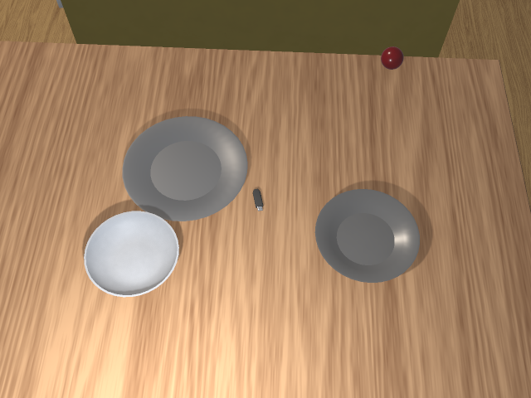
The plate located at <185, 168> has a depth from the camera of 1.008 meters.
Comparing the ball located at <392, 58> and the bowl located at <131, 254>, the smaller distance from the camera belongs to the bowl.
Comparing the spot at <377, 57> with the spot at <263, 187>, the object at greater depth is the spot at <377, 57>.
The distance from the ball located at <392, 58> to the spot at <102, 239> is 0.619 meters.
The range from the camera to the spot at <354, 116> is 1.073 meters.
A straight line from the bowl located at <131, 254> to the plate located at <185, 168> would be 0.178 meters long.
